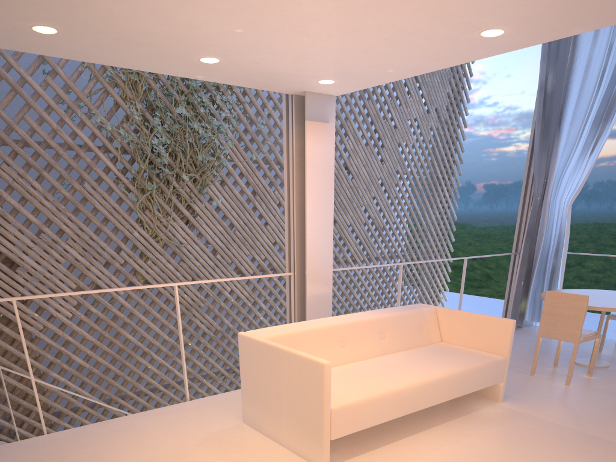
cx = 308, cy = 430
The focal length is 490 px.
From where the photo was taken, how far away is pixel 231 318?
5381 mm

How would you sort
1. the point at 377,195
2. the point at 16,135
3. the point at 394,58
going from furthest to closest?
1. the point at 377,195
2. the point at 16,135
3. the point at 394,58

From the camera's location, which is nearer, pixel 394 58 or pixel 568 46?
pixel 394 58

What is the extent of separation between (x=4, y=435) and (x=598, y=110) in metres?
3.88

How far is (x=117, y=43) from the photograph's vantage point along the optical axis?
53.4 inches

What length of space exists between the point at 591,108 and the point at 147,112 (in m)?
2.57

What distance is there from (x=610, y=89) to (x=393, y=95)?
7.23ft

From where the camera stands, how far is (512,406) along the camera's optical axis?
6.73 feet

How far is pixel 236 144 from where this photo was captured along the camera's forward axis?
345cm

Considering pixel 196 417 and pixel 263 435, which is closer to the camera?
pixel 263 435

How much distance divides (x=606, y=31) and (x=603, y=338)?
1.61 meters

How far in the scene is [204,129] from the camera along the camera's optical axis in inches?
124

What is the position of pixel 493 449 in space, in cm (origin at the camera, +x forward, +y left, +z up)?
(169, -63, -7)

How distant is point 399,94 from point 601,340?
10.1ft

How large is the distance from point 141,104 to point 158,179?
1.31 feet

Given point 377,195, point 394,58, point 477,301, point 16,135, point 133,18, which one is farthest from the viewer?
point 477,301

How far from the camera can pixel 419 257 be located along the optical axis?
210 inches

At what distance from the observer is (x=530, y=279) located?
10.6ft

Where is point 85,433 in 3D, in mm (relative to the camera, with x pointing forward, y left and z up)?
(1814, 815, -12)

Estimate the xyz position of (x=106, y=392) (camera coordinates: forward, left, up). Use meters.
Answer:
(3.32, 1.35, 0.25)

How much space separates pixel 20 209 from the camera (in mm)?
2688

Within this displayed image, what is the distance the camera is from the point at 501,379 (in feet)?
6.66

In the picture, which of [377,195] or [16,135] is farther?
[377,195]
